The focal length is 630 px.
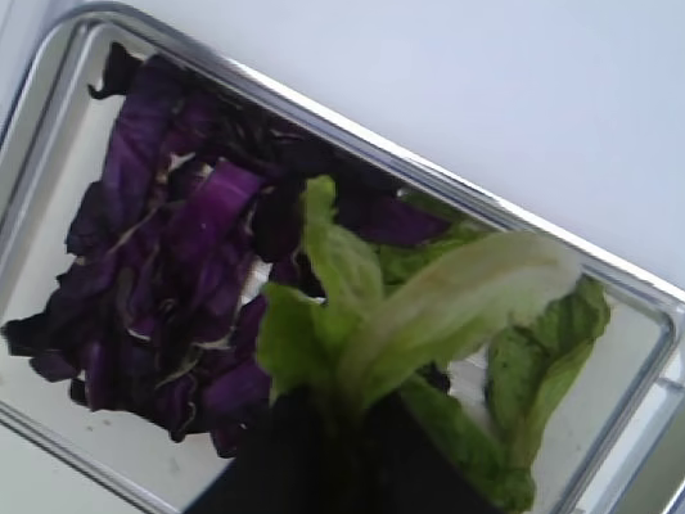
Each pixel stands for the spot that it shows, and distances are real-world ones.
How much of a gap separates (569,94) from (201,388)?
168 mm

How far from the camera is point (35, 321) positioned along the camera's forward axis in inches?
9.10

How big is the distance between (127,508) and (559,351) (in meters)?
0.185

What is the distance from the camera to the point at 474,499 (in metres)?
0.076

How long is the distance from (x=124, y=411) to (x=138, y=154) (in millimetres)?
95

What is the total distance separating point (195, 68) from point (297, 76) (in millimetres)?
41

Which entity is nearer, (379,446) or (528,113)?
(379,446)

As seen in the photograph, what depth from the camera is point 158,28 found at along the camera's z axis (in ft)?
0.741

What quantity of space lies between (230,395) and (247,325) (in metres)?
0.027

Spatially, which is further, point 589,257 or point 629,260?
point 629,260

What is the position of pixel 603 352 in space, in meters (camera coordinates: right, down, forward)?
(0.091, 0.033, 0.220)

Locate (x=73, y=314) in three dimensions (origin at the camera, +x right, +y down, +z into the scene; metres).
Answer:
(-0.098, 0.021, 0.230)

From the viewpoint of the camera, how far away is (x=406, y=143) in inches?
8.84

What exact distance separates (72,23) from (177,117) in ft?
0.159

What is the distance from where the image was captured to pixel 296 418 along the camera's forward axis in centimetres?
9.6

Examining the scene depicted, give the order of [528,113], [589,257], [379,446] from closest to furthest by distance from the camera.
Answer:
[379,446] < [589,257] < [528,113]

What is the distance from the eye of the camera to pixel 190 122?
0.743ft

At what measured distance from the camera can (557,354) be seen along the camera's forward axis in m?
0.208

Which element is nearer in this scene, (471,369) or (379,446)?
(379,446)

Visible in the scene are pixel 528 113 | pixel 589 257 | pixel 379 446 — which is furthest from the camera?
pixel 528 113

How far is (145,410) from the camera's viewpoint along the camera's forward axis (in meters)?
0.233

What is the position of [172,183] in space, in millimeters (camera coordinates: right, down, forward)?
(-61, -27, 226)

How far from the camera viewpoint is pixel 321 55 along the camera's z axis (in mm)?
226
